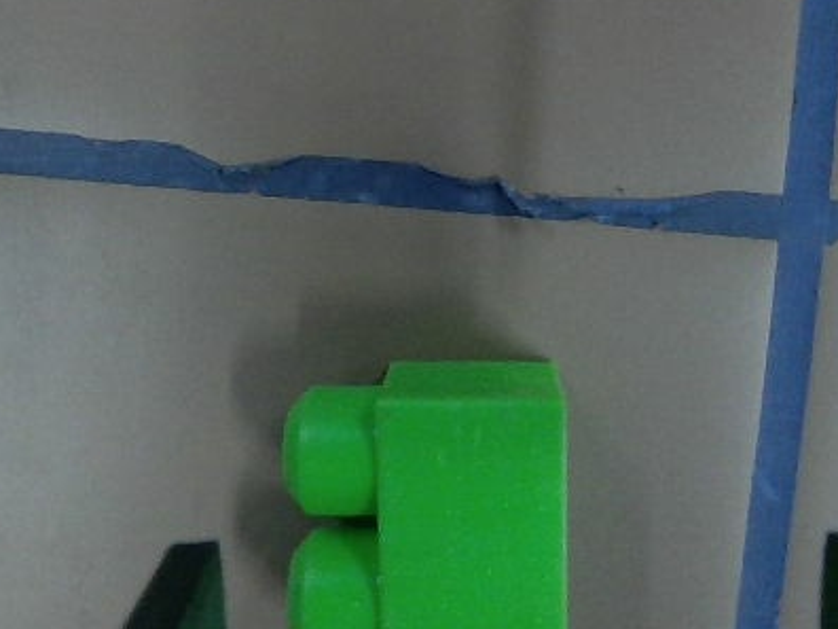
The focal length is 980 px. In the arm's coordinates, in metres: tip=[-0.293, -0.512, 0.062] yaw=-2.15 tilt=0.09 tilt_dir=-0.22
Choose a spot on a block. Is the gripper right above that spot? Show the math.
Block: at (447, 587)
Spot straight below the gripper: (510, 498)
Error right in the picture ≈ -0.012 m
Error up in the picture ≈ -0.018 m
Picture right, in the arm's axes = (cos(yaw), sin(yaw)) = (cos(-2.15), sin(-2.15)) = (-0.547, -0.837)
Picture up, in the arm's axes = (-sin(yaw), cos(yaw)) = (0.837, -0.547)
Move = error right * picture right + error up * picture up = -0.012 * (-0.547, -0.837) + (-0.018) * (0.837, -0.547) = (-0.009, 0.020) m
Target = tip + move = (-0.293, -0.512) + (-0.009, 0.020) = (-0.302, -0.492) m
Distance to move = sqrt((-0.009)^2 + 0.020^2) = 0.022 m
Lined up (within 0.02 m)? 0.022 >= 0.02, so no
